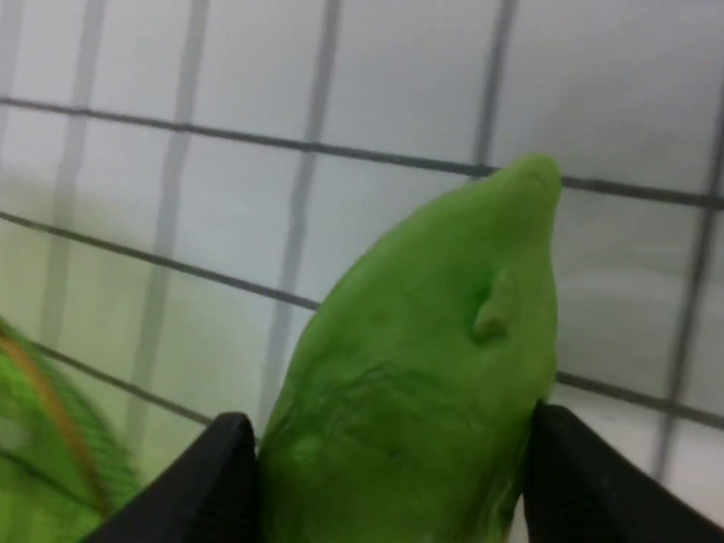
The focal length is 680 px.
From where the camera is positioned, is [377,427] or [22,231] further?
[22,231]

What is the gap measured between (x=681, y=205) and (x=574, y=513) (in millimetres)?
72

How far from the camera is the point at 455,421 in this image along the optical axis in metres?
0.098

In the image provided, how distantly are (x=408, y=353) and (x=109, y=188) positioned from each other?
17.0 centimetres

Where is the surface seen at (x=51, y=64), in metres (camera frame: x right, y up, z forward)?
(-0.116, 0.077, 0.259)

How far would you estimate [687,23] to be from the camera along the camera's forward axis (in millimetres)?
138

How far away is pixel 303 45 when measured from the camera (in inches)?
7.57

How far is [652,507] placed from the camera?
0.267 ft

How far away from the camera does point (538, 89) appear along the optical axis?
0.504 ft

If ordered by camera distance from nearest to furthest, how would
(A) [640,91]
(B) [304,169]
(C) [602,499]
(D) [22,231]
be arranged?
(C) [602,499] → (A) [640,91] → (B) [304,169] → (D) [22,231]

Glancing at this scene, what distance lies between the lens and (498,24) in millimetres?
160

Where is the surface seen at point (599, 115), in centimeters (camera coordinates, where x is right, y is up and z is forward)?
(5.0, 3.3, 14.6)

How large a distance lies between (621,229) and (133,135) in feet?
0.531

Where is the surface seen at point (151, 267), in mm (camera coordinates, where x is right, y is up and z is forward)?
(-68, 1, 221)

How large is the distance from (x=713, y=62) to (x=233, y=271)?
132mm

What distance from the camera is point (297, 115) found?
0.630 ft

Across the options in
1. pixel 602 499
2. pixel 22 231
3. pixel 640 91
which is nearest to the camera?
pixel 602 499

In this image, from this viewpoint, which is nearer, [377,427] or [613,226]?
[377,427]

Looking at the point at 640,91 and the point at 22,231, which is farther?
the point at 22,231

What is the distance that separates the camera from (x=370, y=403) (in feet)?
0.320

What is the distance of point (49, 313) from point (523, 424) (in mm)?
201

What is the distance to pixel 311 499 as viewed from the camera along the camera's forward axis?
99 millimetres

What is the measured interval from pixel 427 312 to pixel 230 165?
0.122m
